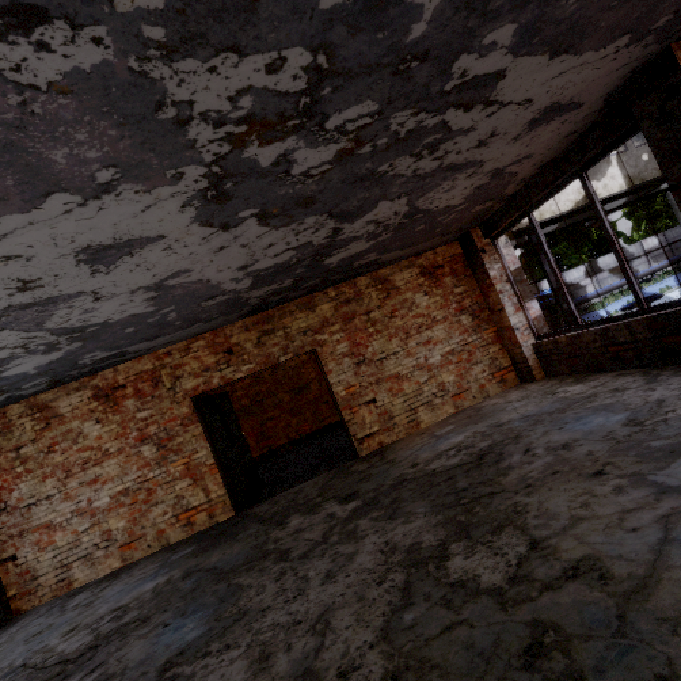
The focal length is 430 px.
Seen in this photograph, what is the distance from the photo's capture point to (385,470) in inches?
250

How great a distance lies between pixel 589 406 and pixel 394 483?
260cm

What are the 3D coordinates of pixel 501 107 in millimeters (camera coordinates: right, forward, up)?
(1477, 3898, 2125)

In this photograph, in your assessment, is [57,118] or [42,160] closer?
[57,118]

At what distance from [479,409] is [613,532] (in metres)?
5.36

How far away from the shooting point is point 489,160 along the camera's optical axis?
16.7ft

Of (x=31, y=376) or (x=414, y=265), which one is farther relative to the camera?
(x=414, y=265)

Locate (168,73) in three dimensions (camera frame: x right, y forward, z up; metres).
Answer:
(-0.84, 2.18, 1.32)

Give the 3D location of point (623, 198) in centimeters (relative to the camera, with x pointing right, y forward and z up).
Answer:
(902, 1341, 451)

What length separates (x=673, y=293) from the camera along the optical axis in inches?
896

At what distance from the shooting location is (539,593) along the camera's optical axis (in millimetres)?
2321

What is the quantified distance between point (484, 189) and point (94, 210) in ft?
16.6

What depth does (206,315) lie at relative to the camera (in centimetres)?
690

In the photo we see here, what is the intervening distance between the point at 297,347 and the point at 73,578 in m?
5.22

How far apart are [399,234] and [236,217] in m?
3.33

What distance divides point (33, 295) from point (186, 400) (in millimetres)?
4188

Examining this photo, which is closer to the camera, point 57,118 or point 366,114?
point 57,118

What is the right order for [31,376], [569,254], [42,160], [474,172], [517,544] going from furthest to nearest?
[569,254] → [31,376] → [474,172] → [517,544] → [42,160]

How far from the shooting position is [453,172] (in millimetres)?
5038

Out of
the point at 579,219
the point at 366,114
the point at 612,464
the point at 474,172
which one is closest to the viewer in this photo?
the point at 366,114

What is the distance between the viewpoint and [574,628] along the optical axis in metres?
1.98

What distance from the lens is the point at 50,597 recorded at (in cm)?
719

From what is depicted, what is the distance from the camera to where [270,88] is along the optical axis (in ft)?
8.36
